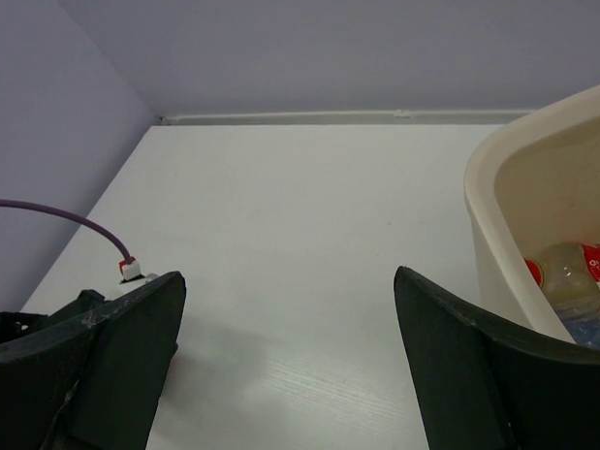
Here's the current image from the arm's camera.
Which is the closer of the two, point (91, 21) or the red-capped bottle at (567, 269)? Answer in a sentence.
The red-capped bottle at (567, 269) is the nearer one.
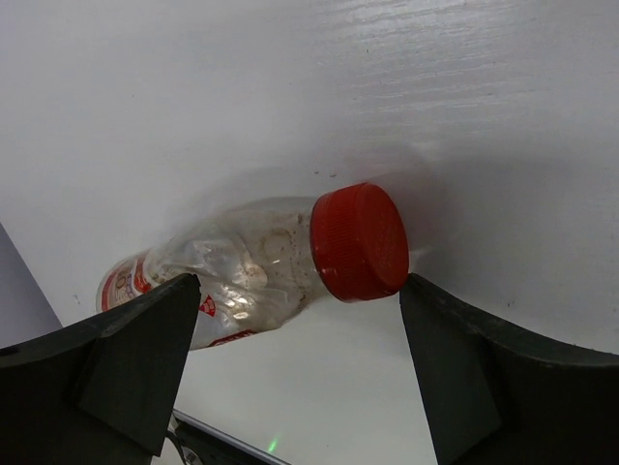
Which is the closer of the two, the red cap at (358, 242) or point (68, 271)? Answer in a sentence.
The red cap at (358, 242) is the nearer one.
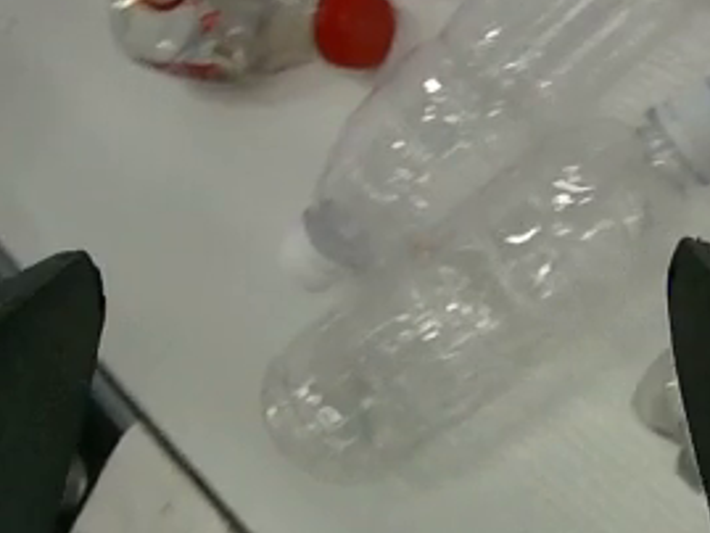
Which is the closer of the two, point (304, 478) or point (196, 191)? Answer in a sentence.
Point (304, 478) is the nearer one.
